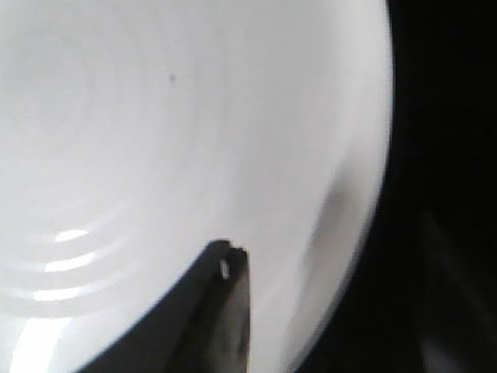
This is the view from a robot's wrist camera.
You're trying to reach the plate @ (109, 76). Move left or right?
Left

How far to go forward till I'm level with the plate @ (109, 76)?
4.9 centimeters

